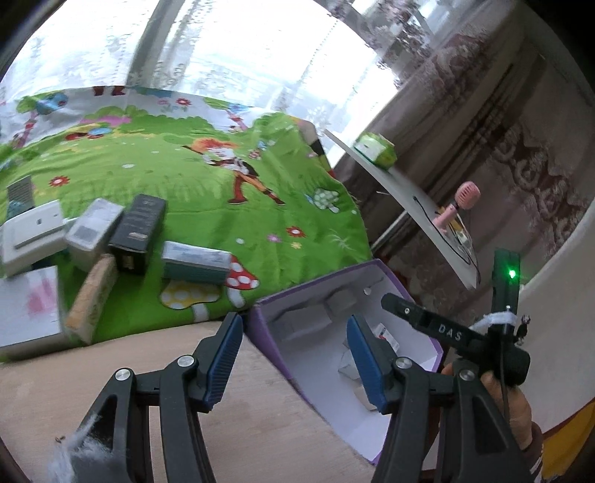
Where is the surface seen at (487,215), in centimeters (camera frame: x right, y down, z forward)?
(121.9, -26.3, 103.6)

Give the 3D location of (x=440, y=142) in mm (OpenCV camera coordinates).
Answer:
(848, -657, 996)

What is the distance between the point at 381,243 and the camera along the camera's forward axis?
3.120 feet

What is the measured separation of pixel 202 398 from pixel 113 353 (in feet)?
0.474

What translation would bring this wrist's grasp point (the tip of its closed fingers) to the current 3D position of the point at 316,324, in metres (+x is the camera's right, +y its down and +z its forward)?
(0.038, 0.073, 0.226)

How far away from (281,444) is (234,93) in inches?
31.82

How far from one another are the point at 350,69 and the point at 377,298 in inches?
31.29

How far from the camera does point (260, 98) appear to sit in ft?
2.048

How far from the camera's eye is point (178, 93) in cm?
47.2

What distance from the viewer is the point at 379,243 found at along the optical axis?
3.139ft

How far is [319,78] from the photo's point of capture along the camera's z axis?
61.9cm

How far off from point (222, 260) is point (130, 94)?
0.576 metres

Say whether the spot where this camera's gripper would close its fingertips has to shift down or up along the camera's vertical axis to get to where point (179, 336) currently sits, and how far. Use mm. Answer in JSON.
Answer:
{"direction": "down", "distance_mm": 35}

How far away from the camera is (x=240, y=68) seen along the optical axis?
19.98 inches

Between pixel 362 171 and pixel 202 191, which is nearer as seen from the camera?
pixel 202 191

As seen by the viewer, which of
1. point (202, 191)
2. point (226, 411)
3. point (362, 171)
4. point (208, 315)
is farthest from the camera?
point (362, 171)

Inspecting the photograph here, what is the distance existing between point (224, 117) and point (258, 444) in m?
0.702

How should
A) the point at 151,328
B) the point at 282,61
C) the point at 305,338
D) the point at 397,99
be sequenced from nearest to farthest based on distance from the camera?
1. the point at 151,328
2. the point at 305,338
3. the point at 282,61
4. the point at 397,99

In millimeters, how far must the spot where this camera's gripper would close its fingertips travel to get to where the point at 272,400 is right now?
70

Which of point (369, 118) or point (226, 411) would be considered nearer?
point (226, 411)

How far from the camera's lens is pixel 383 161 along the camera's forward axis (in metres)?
0.660

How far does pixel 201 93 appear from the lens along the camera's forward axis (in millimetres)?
523

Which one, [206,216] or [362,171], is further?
[362,171]

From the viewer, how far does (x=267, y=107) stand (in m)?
0.655

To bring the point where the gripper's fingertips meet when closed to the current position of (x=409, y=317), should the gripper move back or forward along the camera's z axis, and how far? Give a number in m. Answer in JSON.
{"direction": "forward", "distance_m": 0.060}

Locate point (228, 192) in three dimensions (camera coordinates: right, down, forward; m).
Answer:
(-0.106, -0.106, 0.353)

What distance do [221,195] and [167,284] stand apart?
181 millimetres
